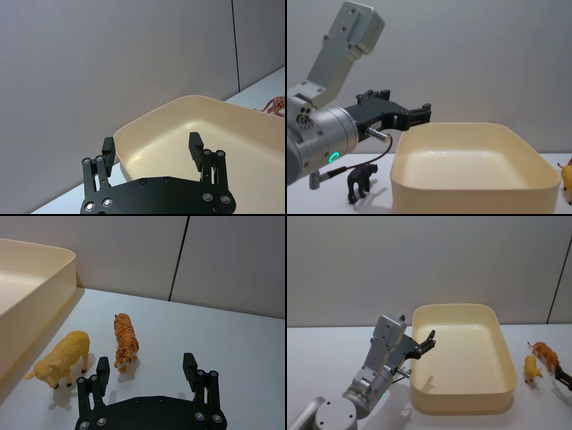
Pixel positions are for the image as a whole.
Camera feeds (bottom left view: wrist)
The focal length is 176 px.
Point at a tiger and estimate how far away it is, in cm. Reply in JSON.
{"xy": [125, 337], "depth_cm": 22.1}
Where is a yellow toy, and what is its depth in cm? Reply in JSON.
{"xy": [63, 358], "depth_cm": 18.7}
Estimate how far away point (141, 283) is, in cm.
39.1
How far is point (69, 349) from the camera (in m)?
0.20
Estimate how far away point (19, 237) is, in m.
0.36
